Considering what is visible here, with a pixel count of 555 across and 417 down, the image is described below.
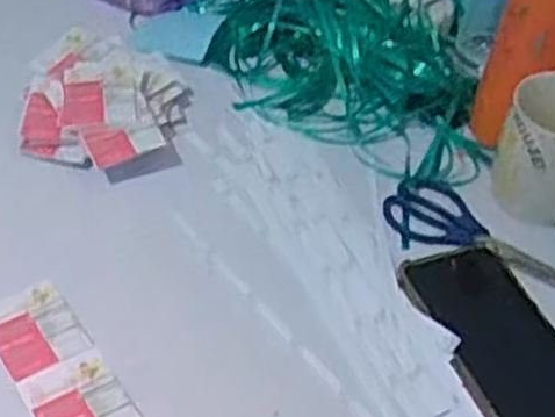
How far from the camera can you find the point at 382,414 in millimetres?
576

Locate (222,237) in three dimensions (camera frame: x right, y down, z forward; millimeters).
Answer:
(-42, 22, 681)

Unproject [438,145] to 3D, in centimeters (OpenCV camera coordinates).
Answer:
(13.4, -5.1, 77.3)

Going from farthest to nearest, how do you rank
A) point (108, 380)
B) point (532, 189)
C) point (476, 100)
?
point (476, 100), point (532, 189), point (108, 380)

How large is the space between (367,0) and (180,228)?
0.965 ft

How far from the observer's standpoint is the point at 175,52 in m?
0.837

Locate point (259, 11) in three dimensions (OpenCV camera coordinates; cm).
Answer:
(-1.8, -18.1, 85.1)

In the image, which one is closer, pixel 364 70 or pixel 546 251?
pixel 546 251

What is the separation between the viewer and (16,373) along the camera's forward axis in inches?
22.51

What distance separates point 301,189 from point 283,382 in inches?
6.98

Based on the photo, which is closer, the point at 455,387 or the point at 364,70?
the point at 455,387

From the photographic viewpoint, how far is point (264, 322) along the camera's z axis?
2.059 feet

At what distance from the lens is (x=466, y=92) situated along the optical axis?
0.805 meters

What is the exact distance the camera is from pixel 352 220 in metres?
0.695

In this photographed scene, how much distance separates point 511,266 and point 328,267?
13.3cm

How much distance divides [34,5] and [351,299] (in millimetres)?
460

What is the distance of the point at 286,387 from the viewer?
59.7cm

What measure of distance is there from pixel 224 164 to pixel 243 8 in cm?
19.3

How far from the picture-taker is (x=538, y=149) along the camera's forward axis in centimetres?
67.8

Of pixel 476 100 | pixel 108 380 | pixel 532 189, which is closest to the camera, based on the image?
pixel 108 380

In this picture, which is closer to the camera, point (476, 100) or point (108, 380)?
point (108, 380)

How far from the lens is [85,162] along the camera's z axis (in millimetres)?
701

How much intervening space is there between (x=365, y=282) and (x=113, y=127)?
0.762 feet
